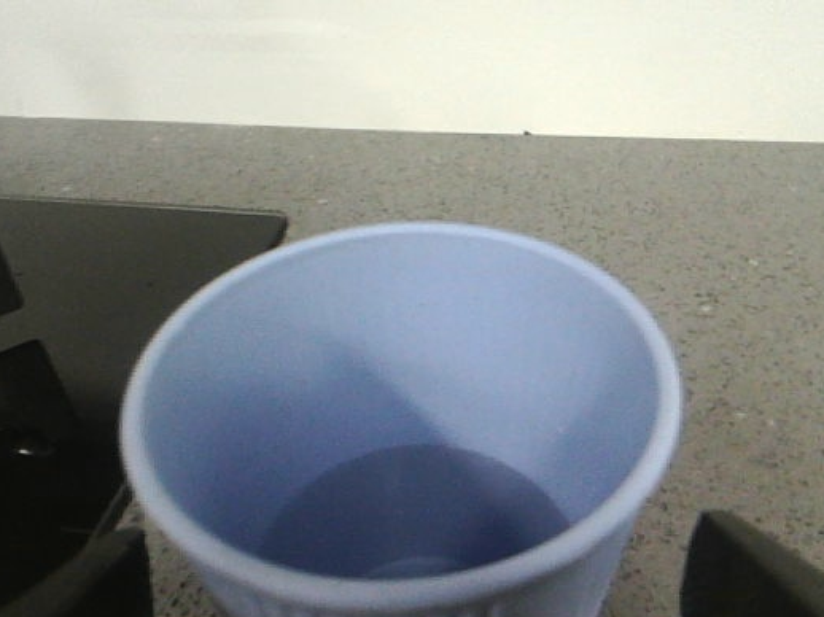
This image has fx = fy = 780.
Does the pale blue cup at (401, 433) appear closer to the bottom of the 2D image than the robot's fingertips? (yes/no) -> no
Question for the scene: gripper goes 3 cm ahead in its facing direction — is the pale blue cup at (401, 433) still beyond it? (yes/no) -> yes
